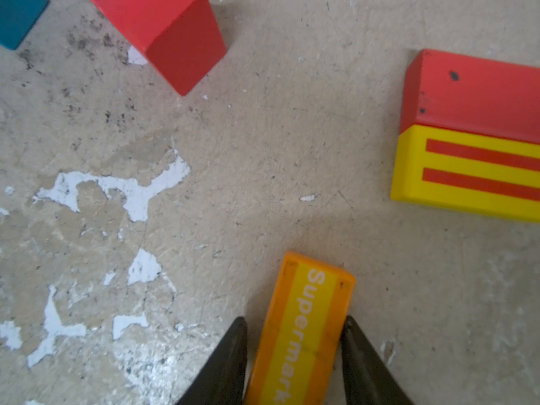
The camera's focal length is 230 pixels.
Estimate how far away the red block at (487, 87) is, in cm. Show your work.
True size ≈ 2.9 cm
Edge pixels: (483, 134), (490, 60)
Apparent size = √((490 - 483)² + (134 - 60)²) = 74 px
Depth = focal length · true size / apparent size = 230 · 2.9 / 74 = 9.0 cm
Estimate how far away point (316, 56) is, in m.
0.108
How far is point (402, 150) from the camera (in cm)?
9.6
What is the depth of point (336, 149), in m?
0.104
